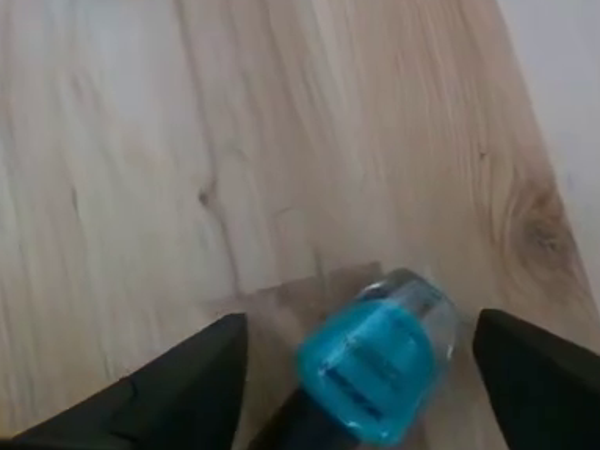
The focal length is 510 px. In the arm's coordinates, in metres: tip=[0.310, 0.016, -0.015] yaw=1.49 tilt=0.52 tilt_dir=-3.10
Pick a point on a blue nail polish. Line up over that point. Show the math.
Blue nail polish: at (367, 369)
Where the gripper would land: (369, 330)
Error right in the image ~ -0.001 m
Error up in the image ~ -0.007 m
Image right, in the arm's axes = (cos(yaw), sin(yaw)) = (cos(1.49), sin(1.49)) = (0.081, 0.997)
Image up, in the arm's axes = (-sin(yaw), cos(yaw)) = (-0.997, 0.081)
Move = error right * image right + error up * image up = -0.001 * (0.081, 0.997) + (-0.007) * (-0.997, 0.081) = (0.007, -0.002) m
Target = tip + move = (0.310, 0.016) + (0.007, -0.002) = (0.317, 0.014) m
Distance to move = sqrt(0.007**2 + (-0.002)**2) = 0.007 m
Lined up before the move (within 0.02 m)? 0.007 < 0.02, so yes
